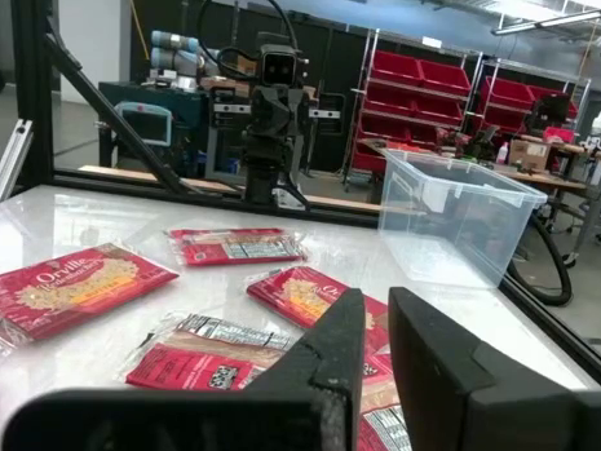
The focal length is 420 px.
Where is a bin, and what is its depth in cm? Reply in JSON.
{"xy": [455, 211], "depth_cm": 54.5}
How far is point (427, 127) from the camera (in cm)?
386.4
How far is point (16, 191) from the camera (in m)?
0.619
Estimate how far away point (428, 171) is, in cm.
75.5
